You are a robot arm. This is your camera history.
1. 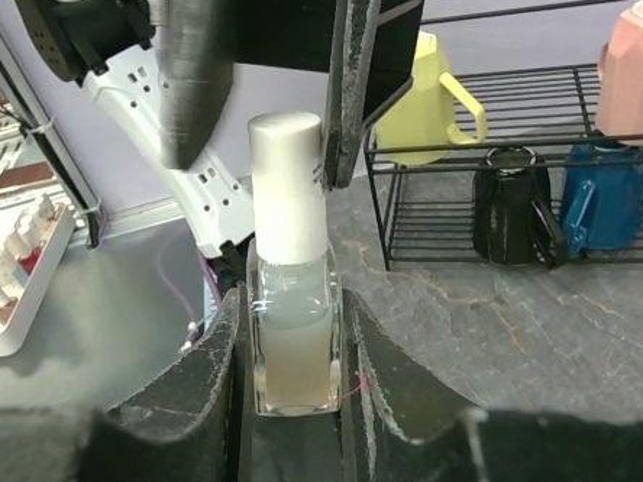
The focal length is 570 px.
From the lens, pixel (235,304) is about 12.8 centimeters away.
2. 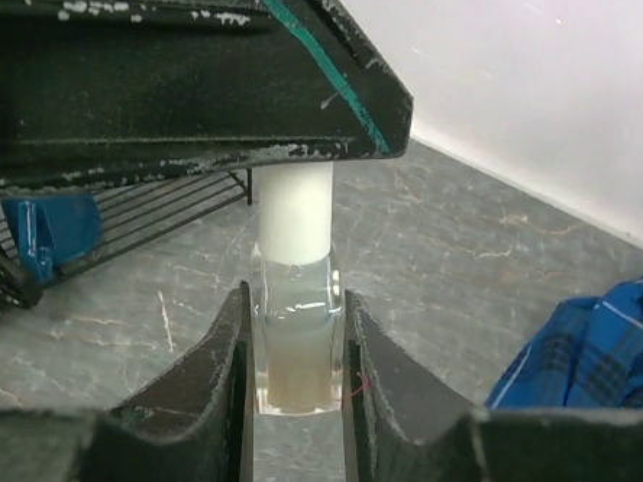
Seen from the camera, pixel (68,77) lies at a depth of 7.8 centimeters.
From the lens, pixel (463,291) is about 59.4 centimeters away.
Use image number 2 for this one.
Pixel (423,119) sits 74.4 centimeters from the camera.
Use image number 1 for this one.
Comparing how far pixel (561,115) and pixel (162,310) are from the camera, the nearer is pixel (162,310).
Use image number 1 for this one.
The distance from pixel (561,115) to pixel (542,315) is 38.1 centimeters.
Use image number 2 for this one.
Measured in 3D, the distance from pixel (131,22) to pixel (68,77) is 1.2 centimeters.
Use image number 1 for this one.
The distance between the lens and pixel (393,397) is 8.1 centimeters.
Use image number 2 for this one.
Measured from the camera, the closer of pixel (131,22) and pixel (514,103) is pixel (131,22).
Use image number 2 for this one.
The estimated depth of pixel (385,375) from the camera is 9.0 centimeters.
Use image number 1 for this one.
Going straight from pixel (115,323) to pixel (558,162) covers 53.5 centimeters.
